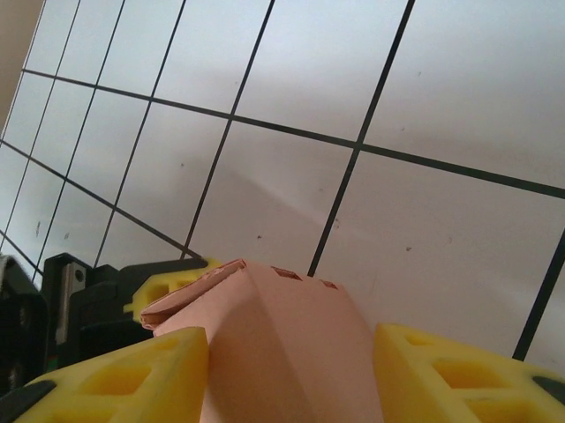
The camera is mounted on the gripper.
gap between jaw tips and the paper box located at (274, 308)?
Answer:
roughly 0.5 inches
